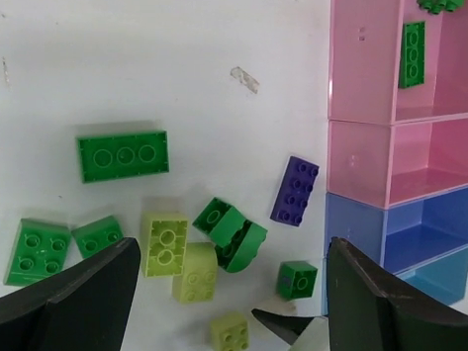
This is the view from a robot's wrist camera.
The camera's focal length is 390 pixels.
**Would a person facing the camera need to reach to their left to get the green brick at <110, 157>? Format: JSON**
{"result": "no"}

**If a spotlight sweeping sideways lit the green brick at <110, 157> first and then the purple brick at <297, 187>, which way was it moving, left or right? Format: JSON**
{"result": "right"}

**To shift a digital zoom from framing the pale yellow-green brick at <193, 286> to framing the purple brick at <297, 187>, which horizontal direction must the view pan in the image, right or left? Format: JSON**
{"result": "right"}

